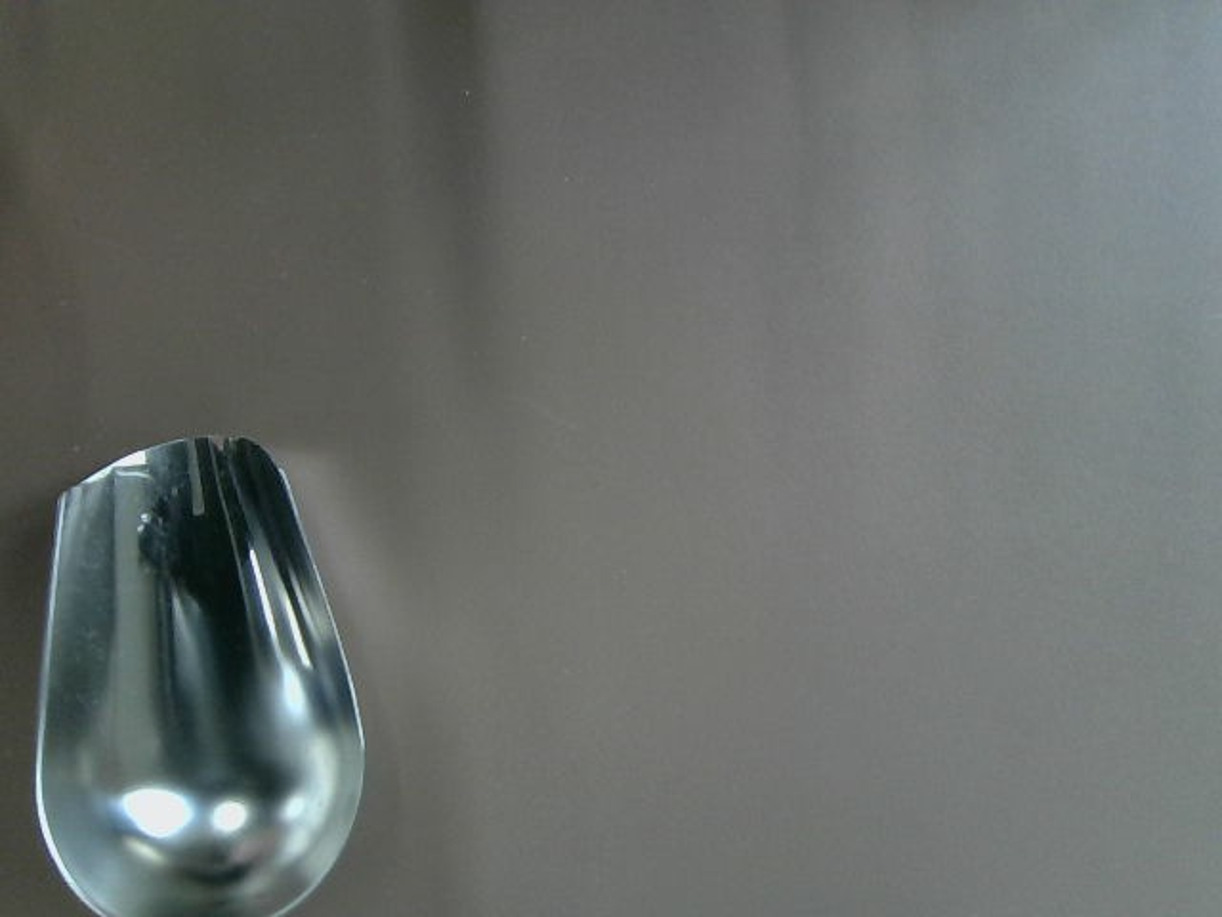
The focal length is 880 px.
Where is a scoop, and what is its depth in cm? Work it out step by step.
Location: (201, 744)
Edges: (42, 677), (348, 677)
Size in the image = 348 - 42 = 306 px
Actual size ≈ 8.8 cm
Distance = focal length * actual size / size in the image = 880 * 8.8 / 306 = 25.3 cm
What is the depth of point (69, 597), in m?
0.26
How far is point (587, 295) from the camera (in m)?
0.29
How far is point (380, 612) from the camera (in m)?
0.30
